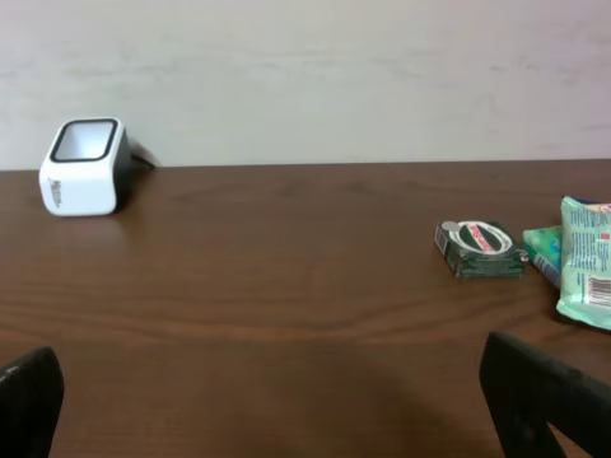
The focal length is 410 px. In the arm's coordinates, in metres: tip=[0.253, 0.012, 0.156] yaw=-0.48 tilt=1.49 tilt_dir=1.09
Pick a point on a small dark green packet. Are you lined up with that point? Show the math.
Small dark green packet: pixel (481, 252)
Where the gripper would land, going straight down: below the picture
Gap right in the picture: about 0.191 m
Gap up in the picture: about 0.246 m
Picture right, in the arm's axes = (cos(yaw), sin(yaw)) = (cos(-0.48), sin(-0.48)) = (0.887, -0.462)
Picture up, in the arm's axes = (-sin(yaw), cos(yaw)) = (0.462, 0.887)
Move = gap right * picture right + gap up * picture up = 0.191 * (0.887, -0.462) + 0.246 * (0.462, 0.887) = (0.283, 0.130) m
Goal = tip + move = (0.253, 0.012) + (0.283, 0.130) = (0.536, 0.142) m
Length of the move = sqrt(0.283^2 + 0.130^2) = 0.311 m
Lined up (within 0.02 m)? 0.311 >= 0.02, so no
